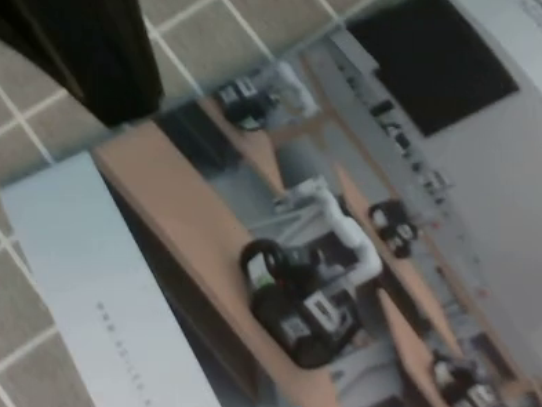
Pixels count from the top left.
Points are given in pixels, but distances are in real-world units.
Please estimate how far the point at x=244, y=184 lies from the point at x=479, y=265.
11.7 cm
Report the depth value at the point at x=479, y=265.
40.1 cm
depth from camera for the point at x=153, y=189
38.6 cm
How far away does the point at x=244, y=184 sit from the point where this was shot?
39.2 cm
What's the depth to the point at x=312, y=309?
38.2 cm
Where along the depth axis is the point at x=350, y=60, counting from the camera?
42.2 cm
